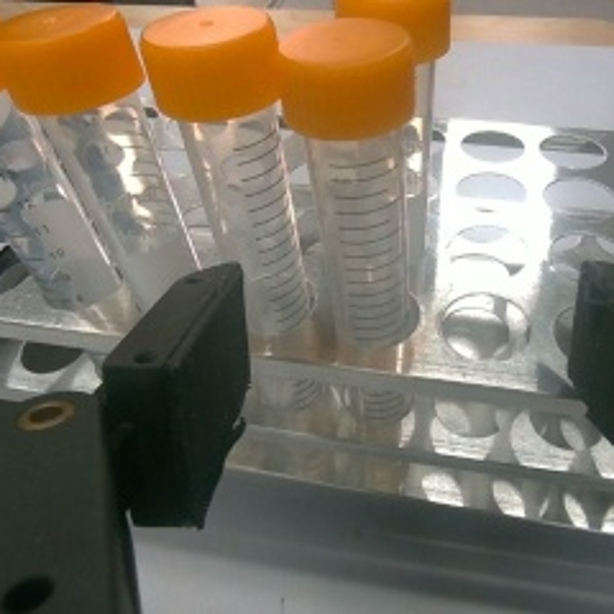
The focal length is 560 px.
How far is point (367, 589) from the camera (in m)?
0.152
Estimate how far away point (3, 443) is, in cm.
6.2
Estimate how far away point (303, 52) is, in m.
0.082
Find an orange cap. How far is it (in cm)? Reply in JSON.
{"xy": [65, 44], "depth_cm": 8.2}
